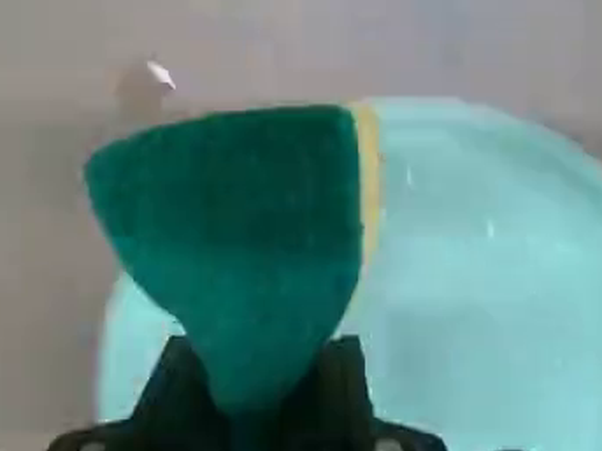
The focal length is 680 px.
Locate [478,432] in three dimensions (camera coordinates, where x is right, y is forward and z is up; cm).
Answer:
(5.8, 22.6, -6.7)

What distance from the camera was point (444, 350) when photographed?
222 mm

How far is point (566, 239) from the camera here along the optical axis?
0.21m

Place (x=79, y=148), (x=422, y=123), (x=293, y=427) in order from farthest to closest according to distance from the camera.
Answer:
(x=79, y=148)
(x=422, y=123)
(x=293, y=427)

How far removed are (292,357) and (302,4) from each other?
4.88 inches

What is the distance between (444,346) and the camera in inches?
8.75

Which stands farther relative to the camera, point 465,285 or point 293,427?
point 465,285

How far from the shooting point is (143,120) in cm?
21.8

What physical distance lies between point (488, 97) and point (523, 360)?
0.277 ft

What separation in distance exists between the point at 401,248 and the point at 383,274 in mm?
10

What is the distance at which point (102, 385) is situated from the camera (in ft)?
0.72

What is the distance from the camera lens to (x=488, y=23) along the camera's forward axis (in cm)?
20.3

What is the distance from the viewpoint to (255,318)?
0.12 m

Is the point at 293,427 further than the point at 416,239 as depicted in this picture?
No

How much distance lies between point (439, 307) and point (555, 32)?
0.09 m

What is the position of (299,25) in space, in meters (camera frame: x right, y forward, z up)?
(-0.001, 0.208, 0.063)

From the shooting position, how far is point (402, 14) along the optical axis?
204mm

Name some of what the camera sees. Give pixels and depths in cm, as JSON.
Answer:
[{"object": "sponge", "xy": [241, 225], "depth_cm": 11.8}]
